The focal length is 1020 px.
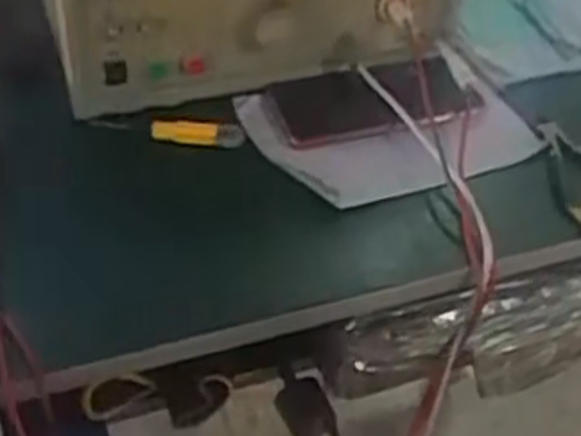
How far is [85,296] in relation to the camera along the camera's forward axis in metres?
0.703

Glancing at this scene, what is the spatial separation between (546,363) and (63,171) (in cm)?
42.2

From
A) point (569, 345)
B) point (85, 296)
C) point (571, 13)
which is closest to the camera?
point (85, 296)

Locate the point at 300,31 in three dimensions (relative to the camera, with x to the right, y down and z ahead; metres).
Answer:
(0.008, -0.153, 0.836)

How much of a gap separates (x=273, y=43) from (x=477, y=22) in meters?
0.203

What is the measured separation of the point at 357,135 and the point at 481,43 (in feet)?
0.563

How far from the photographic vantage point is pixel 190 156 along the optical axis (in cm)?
78.6

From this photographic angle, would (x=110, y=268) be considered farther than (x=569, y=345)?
No

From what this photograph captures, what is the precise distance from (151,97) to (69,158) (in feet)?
0.304

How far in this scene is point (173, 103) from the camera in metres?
0.836

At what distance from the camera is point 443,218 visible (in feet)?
2.445

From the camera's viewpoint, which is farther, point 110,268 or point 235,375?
point 235,375

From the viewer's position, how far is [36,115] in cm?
81.5

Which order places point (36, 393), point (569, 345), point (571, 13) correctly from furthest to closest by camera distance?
1. point (571, 13)
2. point (569, 345)
3. point (36, 393)

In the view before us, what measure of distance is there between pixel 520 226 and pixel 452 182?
0.227ft

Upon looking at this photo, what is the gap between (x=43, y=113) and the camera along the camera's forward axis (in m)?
0.813

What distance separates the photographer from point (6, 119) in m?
0.811

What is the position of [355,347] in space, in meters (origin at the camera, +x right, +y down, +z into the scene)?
(0.051, 0.100, 0.787)

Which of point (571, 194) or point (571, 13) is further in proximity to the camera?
point (571, 13)

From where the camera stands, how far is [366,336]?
2.581 ft

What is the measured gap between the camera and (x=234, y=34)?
0.822 m

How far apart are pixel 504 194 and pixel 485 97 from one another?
0.325 ft

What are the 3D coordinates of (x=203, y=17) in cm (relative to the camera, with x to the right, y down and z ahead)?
(-6.9, -15.9, 80.9)
